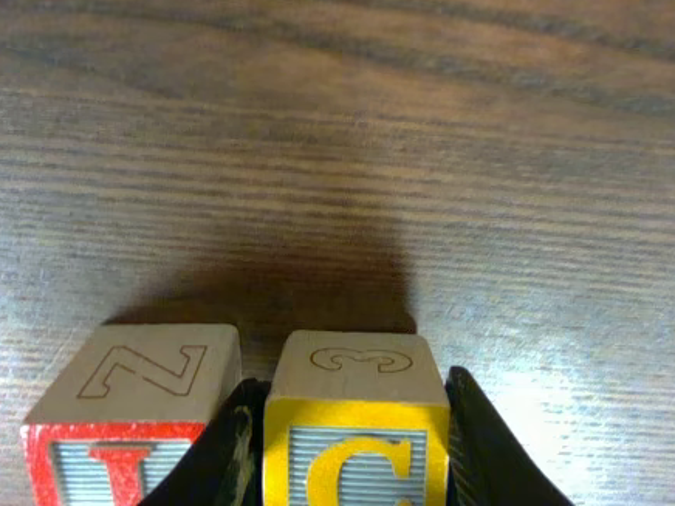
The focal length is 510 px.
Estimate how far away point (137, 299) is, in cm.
10.4
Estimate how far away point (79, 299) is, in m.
0.10
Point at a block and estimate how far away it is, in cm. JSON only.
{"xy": [358, 404], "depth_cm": 7.6}
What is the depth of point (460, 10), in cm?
8.9
